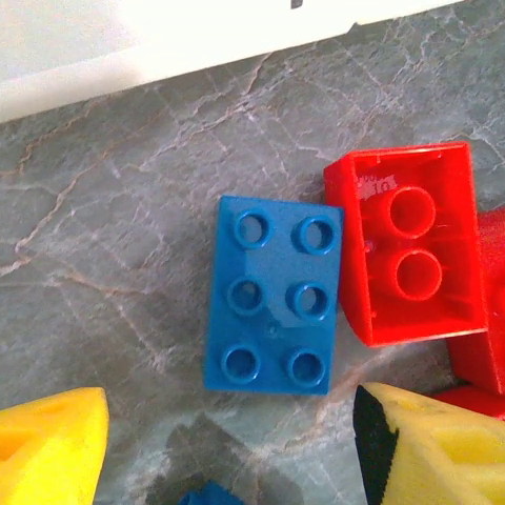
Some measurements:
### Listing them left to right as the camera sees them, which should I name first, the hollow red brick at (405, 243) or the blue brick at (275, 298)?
the blue brick

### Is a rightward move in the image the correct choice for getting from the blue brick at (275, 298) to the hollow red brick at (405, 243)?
yes

